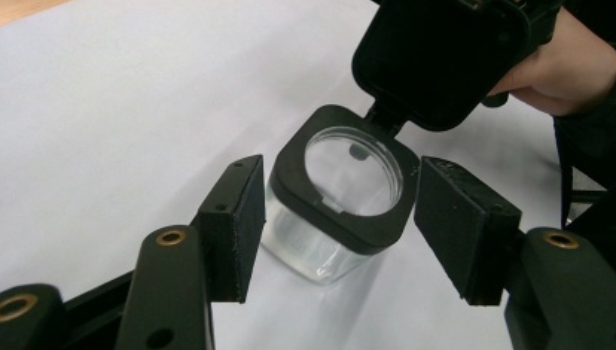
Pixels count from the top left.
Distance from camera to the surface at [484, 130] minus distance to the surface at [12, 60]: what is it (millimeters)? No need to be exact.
135 mm
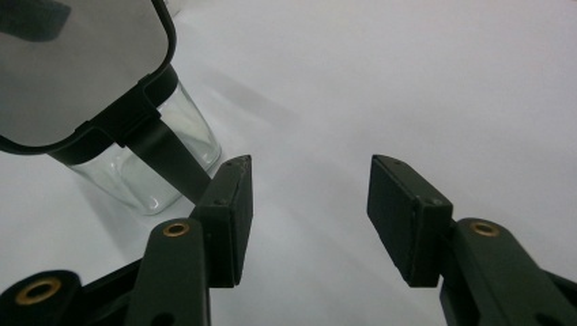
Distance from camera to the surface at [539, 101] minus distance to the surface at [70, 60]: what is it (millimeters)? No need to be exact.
84 mm
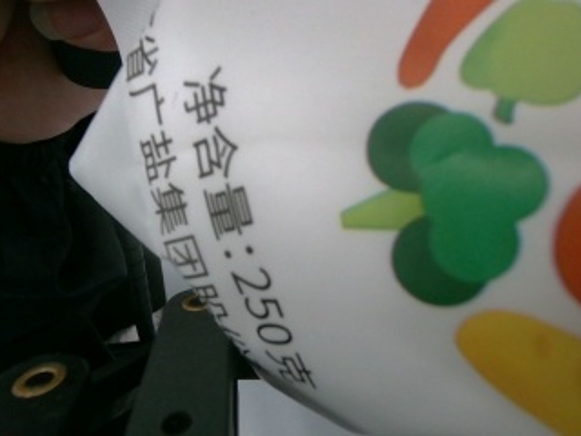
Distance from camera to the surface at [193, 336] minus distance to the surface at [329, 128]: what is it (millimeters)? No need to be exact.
24 mm
